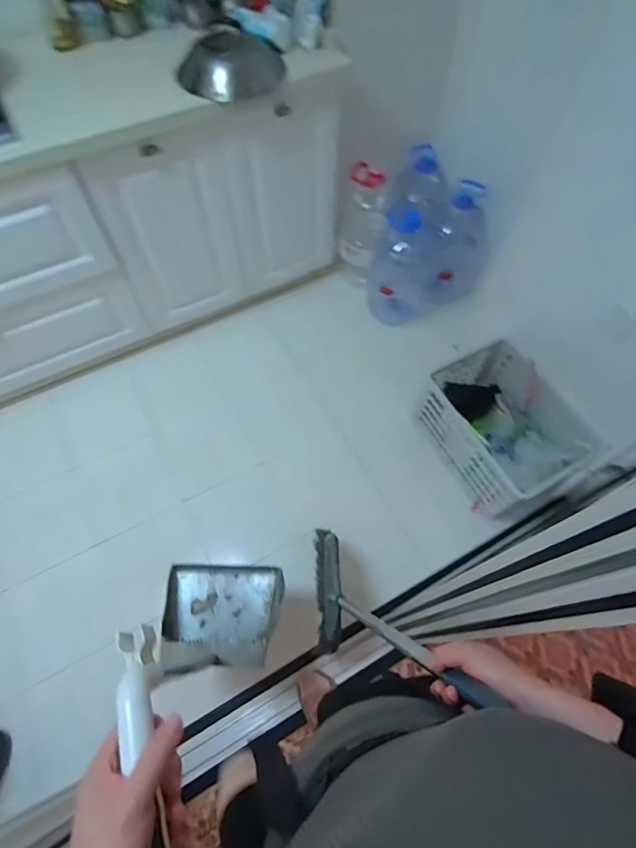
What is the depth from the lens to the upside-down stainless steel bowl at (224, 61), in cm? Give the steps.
Edges: (177, 70), (285, 69)
Physical span across the line of sight ≈ 29.0 cm
Apparent span = √((285 − 177)² + (70 − 69)²) = 108 px
Focal length ≈ 440 px
Distance = focal length × physical span ÷ apparent span = 440 × 29.0 ÷ 108 = 118.1 cm
